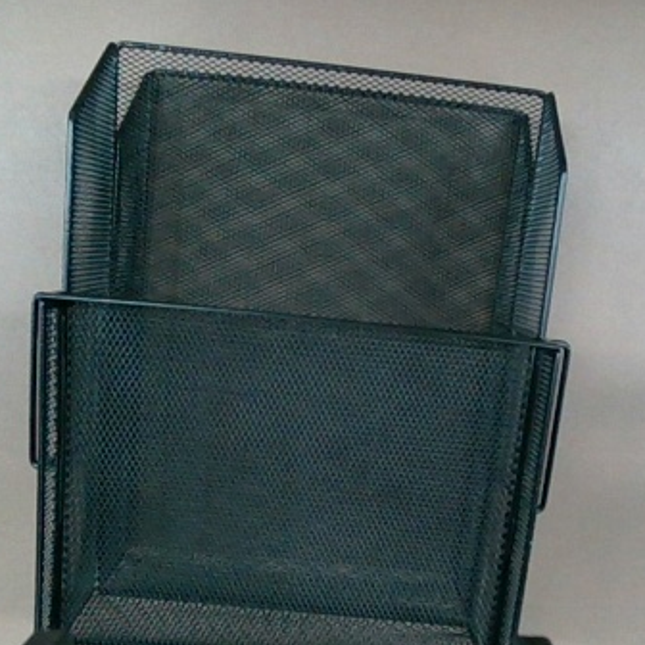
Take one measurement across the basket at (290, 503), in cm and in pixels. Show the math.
Real span ≈ 25.2 cm
Edge pixels: (40, 487), (530, 530)
Span in pixels = √((530 − 40)² + (530 − 487)²) = 492 px
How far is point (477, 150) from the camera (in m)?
0.484
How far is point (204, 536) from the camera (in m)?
0.515
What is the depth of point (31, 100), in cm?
47.4
